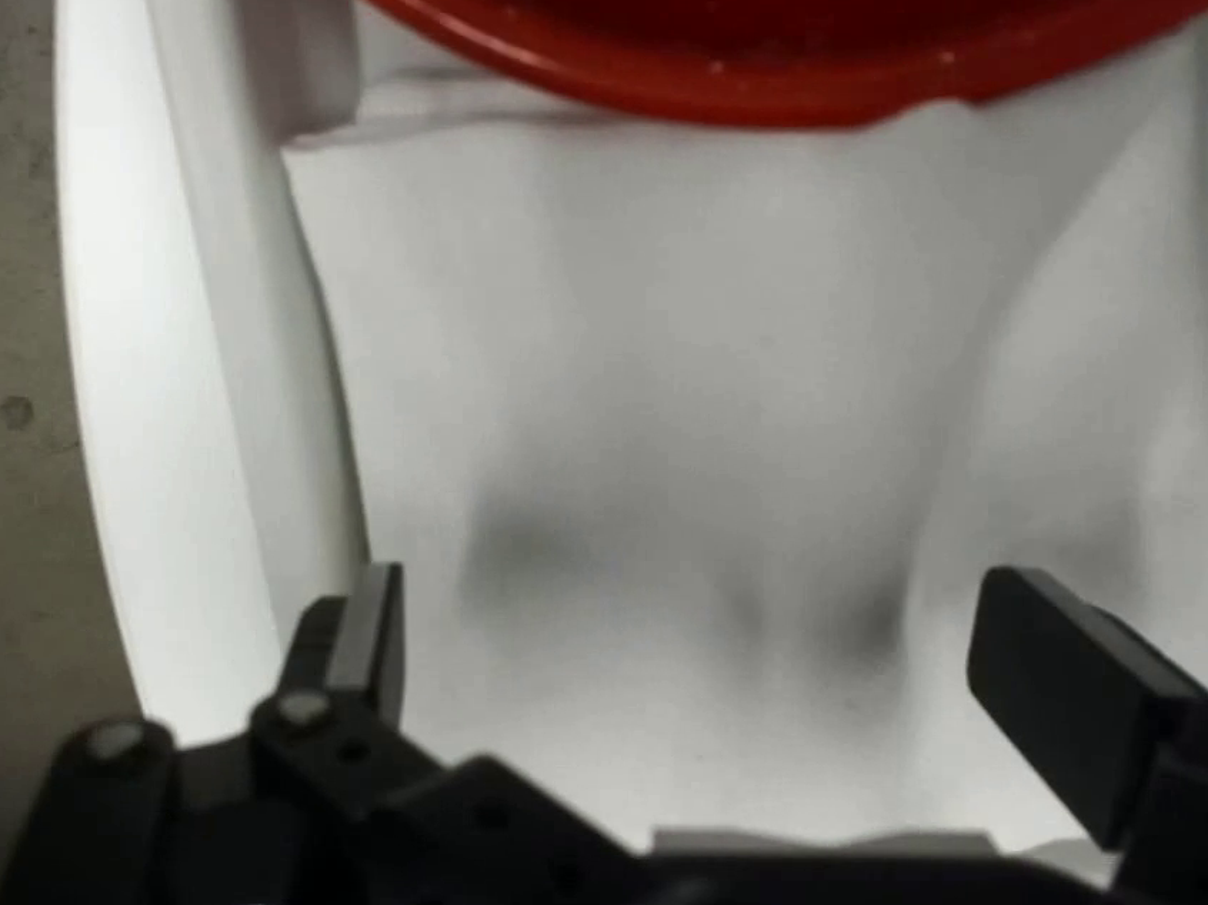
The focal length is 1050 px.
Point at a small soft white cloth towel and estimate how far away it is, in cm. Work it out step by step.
Location: (774, 371)
Endpoints: (361, 480), (1205, 437)
Apparent span = √((1205 - 361)² + (480 - 437)²) = 845 px
Real span ≈ 14.5 cm
Depth = focal length · real span / apparent span = 1050 · 14.5 / 845 = 18.0 cm
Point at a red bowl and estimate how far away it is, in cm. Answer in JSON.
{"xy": [850, 69], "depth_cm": 11.4}
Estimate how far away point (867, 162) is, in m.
0.156
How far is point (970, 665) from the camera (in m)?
0.163
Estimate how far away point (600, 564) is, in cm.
18.9
